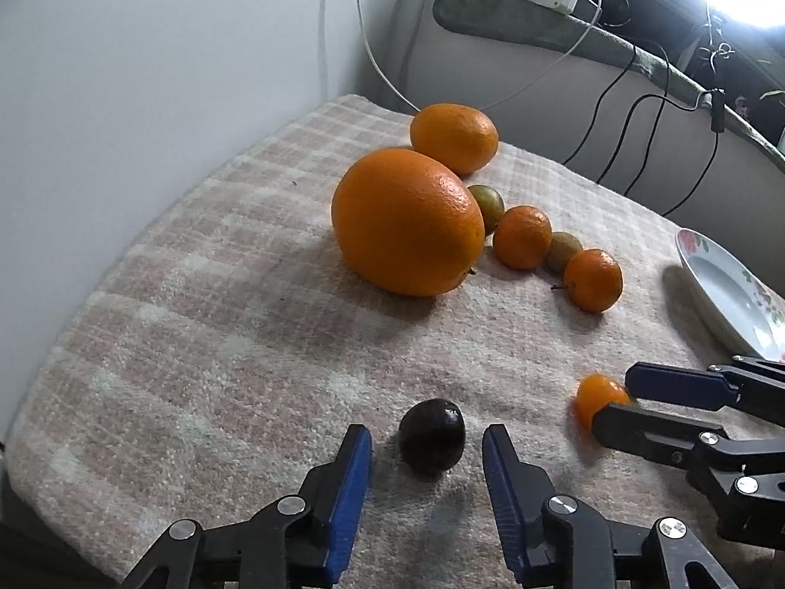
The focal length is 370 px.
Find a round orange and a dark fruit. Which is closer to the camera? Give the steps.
Round orange: at (409, 230), depth: about 14.7 cm
Dark fruit: at (433, 427), depth: about 11.7 cm
Depths: 11.7 < 14.7
Answer: dark fruit
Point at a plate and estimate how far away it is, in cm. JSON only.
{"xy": [739, 309], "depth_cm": 27.8}
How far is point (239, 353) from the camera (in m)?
0.137
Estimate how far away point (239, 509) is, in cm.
10.2
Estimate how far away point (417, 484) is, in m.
0.122
